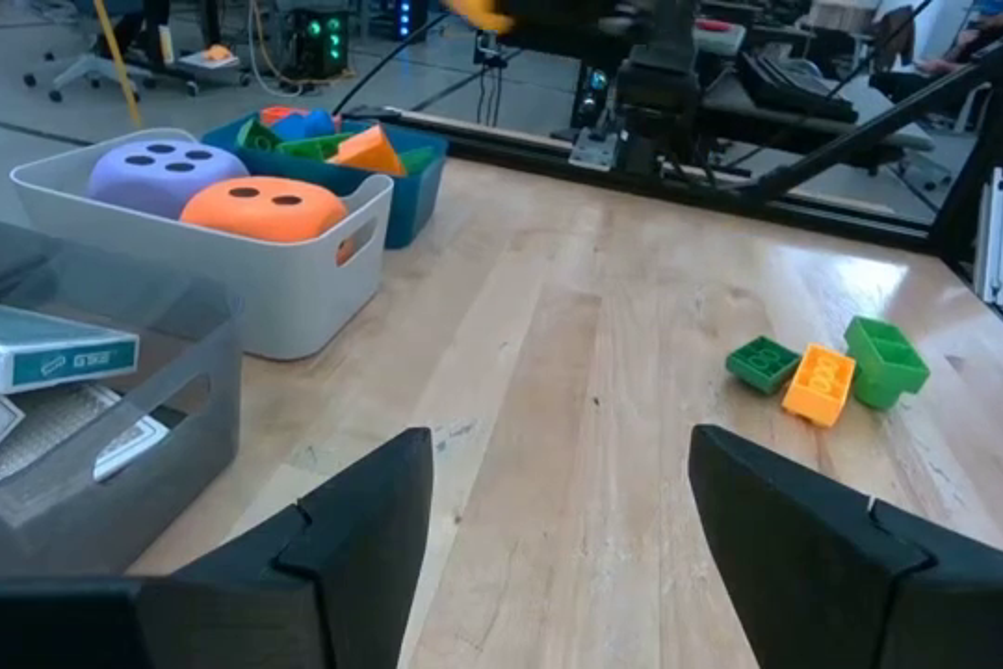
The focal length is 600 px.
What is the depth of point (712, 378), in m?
0.421
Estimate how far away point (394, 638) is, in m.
0.082
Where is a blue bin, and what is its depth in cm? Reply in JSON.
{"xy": [416, 188], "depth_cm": 48.9}
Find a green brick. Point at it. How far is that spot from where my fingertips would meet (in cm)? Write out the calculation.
Where the fingertips would meet: at (558, 445), depth: about 11.0 cm
Green brick: at (760, 363), depth: about 40.9 cm
Forward = object depth - fingertip depth = 40.9 - 11.0 = 29.9 cm
Right of the fingertips: about 16.5 cm
Down from the fingertips: about -0.3 cm
Total distance = sqrt(forward^2 + right^2 + down^2) = sqrt(29.9^2 + 16.5^2 + (-0.3)^2) = 34.2 cm
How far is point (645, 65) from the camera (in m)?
0.653
